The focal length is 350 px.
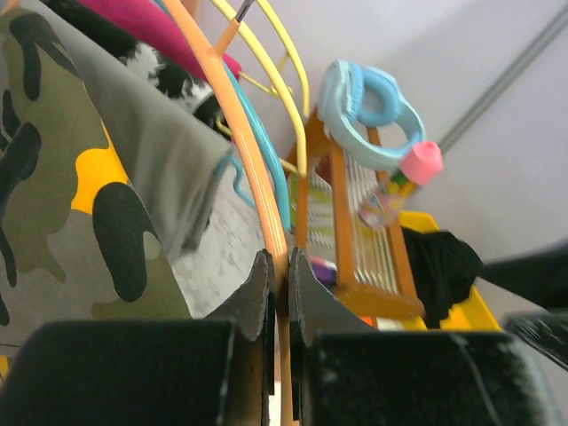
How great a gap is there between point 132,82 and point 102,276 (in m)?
0.18

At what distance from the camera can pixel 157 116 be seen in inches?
11.00

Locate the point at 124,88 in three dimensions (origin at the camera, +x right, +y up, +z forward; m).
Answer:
(-0.131, 0.101, 0.275)

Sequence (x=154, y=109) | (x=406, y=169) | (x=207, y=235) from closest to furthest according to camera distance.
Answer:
(x=154, y=109) → (x=406, y=169) → (x=207, y=235)

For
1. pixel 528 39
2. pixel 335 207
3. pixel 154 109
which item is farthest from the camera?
pixel 528 39

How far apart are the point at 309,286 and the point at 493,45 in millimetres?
945

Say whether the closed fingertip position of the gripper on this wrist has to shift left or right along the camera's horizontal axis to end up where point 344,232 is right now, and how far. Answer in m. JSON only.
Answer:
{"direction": "right", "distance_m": 0.072}

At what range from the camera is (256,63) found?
686 mm

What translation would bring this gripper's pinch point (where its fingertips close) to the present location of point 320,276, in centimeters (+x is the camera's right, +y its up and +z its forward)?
(5.2, -7.9, 39.6)

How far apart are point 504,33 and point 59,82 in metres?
0.92

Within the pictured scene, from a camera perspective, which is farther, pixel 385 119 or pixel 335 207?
pixel 385 119

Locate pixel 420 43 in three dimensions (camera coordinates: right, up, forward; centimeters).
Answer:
(28.5, 37.0, 74.8)

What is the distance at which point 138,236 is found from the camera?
176 millimetres

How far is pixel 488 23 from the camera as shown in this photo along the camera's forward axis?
2.473 feet

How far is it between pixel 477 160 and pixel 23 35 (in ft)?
3.30

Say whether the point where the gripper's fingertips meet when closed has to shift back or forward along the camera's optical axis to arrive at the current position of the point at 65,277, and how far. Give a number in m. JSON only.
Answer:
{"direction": "forward", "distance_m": 0.025}

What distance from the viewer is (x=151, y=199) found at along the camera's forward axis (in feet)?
1.03

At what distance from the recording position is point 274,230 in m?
0.14

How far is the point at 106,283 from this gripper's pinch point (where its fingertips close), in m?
0.09

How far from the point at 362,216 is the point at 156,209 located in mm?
263

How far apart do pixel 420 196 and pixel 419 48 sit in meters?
0.49

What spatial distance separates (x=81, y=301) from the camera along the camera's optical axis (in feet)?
0.56

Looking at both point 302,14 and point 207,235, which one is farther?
point 207,235

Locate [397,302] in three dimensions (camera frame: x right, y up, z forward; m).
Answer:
(0.120, -0.098, 0.384)

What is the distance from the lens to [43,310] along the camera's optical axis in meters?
0.18

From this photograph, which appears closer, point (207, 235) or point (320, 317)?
point (320, 317)

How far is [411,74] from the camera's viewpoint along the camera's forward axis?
80.8 centimetres
